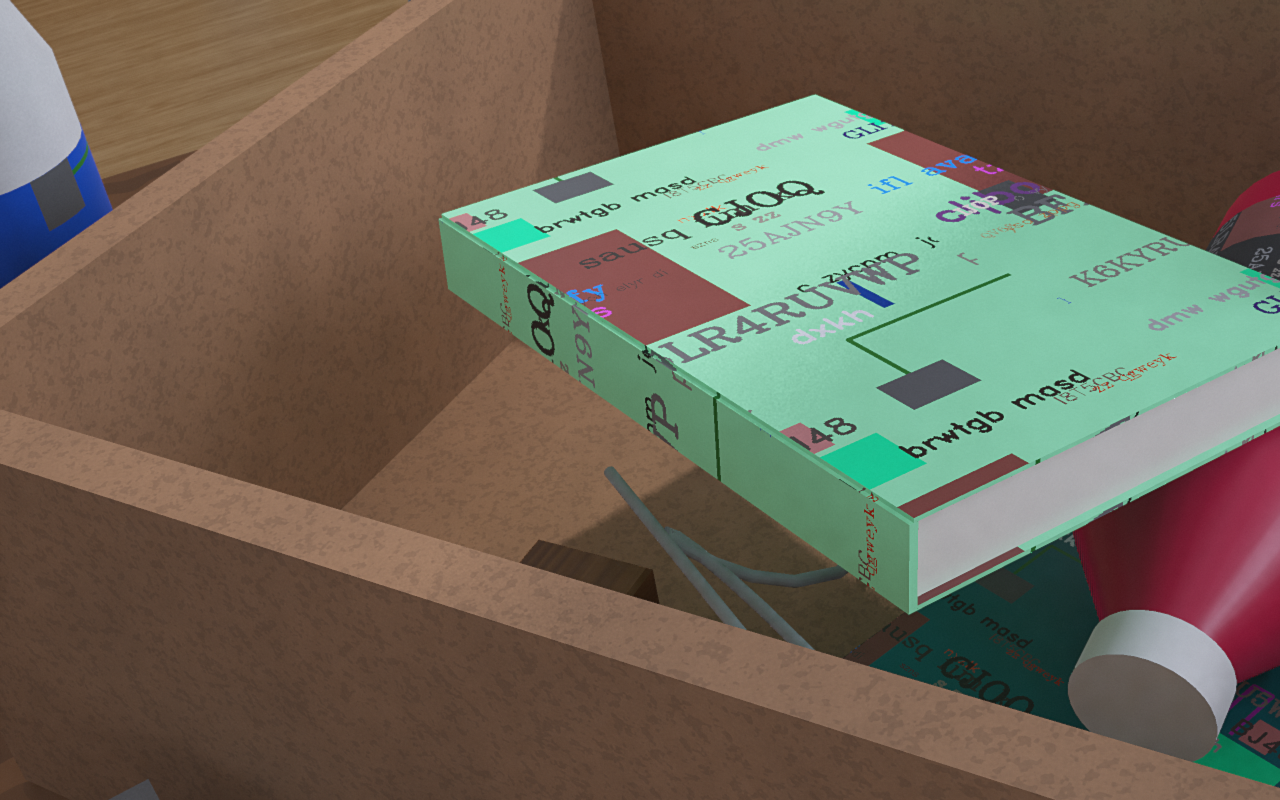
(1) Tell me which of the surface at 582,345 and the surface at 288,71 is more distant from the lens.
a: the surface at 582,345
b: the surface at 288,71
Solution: b
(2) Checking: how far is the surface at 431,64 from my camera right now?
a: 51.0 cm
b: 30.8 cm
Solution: a
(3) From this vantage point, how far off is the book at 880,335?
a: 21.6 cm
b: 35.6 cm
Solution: b
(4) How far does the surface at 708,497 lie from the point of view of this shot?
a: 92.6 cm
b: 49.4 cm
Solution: b
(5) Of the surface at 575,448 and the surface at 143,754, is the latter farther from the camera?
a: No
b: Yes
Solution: a
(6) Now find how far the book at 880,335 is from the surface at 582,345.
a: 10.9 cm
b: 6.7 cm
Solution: b
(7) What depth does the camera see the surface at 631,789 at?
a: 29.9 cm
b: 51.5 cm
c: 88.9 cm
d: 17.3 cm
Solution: a
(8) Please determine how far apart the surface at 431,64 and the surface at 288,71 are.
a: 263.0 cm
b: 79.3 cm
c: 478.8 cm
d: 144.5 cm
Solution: a
